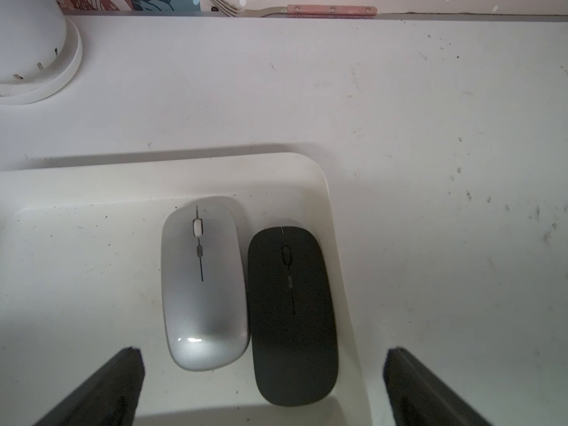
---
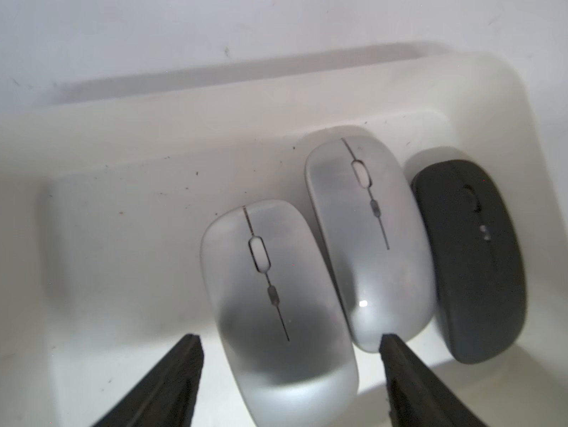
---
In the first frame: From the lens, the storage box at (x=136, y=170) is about 0.193 m away.
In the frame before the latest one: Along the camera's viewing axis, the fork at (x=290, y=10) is 0.347 m out.
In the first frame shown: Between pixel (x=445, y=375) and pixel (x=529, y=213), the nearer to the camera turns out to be pixel (x=445, y=375).
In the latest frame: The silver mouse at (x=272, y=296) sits 0.107 m from the camera.
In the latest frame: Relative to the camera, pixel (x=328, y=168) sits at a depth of 0.131 m.
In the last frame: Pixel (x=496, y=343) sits 0.131 m from the camera.
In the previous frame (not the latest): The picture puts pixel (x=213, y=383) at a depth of 0.177 m.
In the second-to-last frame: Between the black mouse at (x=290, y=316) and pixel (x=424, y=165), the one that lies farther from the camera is pixel (x=424, y=165).
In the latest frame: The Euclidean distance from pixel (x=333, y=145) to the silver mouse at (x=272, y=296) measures 0.084 m.
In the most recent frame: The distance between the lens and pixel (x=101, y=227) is 0.128 m.
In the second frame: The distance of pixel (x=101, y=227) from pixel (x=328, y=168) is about 0.123 m.
